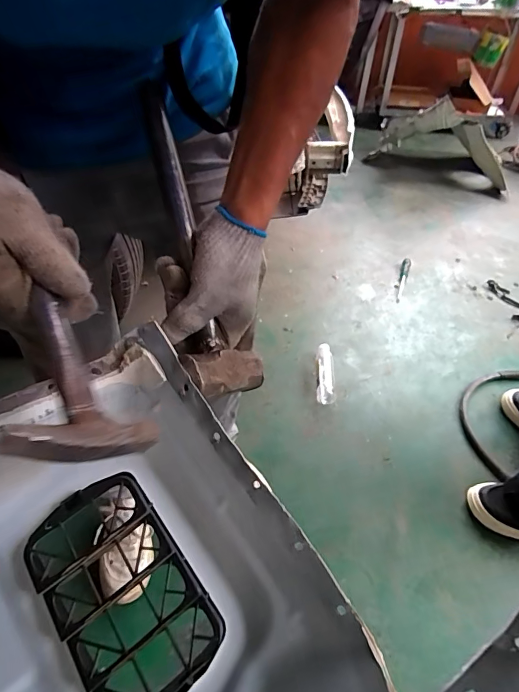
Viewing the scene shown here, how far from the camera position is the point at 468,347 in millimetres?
1324

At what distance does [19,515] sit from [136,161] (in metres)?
0.39

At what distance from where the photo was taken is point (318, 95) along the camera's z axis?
0.35 meters

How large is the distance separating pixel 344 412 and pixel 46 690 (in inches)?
35.88

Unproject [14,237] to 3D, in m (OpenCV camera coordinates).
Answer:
(-0.161, -0.071, 0.258)

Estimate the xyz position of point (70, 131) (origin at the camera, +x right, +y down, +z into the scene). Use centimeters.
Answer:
(-20.5, -23.1, 42.6)

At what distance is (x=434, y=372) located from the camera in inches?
48.64

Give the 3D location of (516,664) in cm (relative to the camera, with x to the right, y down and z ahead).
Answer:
(14.4, 17.9, 22.1)

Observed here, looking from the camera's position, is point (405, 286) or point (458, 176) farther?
point (458, 176)

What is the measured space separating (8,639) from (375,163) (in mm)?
2799

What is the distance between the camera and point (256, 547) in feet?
0.95

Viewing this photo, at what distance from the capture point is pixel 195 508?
317mm

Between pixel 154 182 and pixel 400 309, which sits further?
pixel 400 309

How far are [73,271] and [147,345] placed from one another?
89 millimetres

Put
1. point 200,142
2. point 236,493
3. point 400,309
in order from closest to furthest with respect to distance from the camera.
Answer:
point 236,493 → point 200,142 → point 400,309

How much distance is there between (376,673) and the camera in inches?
9.61

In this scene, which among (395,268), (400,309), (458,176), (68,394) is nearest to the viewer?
(68,394)

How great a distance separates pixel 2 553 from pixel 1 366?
1212 millimetres

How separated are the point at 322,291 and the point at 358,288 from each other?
0.15 metres

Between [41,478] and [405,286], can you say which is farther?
[405,286]

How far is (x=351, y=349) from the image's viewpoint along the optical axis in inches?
50.31

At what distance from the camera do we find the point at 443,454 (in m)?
1.02

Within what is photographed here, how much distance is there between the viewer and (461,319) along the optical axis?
1.40 meters
